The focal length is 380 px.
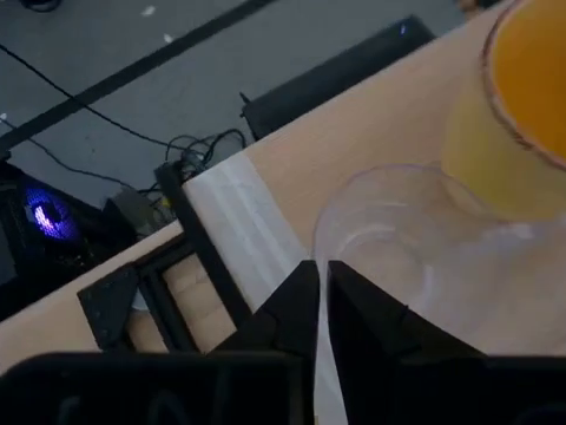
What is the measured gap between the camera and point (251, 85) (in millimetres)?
1396

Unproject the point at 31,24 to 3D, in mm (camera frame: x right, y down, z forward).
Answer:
(-1029, -769, 1579)

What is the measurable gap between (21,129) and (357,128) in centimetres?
160.7

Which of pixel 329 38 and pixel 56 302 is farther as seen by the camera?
pixel 329 38

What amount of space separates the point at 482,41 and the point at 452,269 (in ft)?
0.513

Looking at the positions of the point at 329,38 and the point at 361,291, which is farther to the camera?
the point at 329,38

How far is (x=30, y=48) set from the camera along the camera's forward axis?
1.547m

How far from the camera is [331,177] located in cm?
23.9

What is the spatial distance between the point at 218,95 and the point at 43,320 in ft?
3.766

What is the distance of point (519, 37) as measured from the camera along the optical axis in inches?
6.11

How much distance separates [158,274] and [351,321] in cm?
32.8

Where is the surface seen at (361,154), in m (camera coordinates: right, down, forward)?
(0.050, -0.037, 0.241)

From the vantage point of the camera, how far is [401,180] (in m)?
0.233

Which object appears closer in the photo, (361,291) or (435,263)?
(361,291)

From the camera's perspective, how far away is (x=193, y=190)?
0.811 feet

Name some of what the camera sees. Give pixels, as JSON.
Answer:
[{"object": "clear glass", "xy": [384, 253]}]

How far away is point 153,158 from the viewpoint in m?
1.360

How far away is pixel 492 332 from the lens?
205mm
